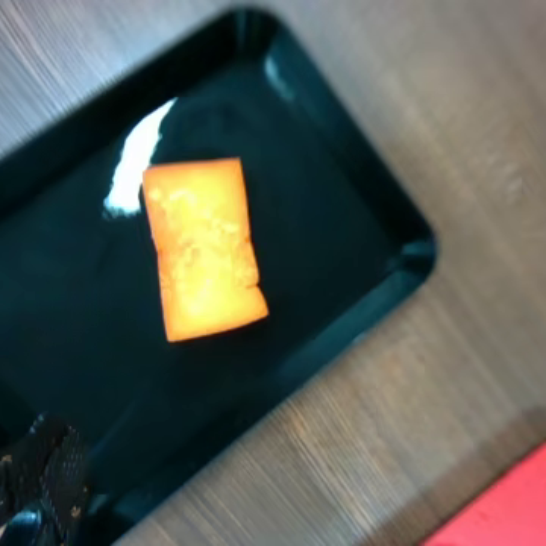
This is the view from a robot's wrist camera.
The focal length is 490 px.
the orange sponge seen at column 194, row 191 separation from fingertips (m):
0.20
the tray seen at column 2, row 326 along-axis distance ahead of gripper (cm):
16
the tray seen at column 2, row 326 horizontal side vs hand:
left
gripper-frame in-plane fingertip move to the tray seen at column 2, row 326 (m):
0.18 to the left, 0.07 down
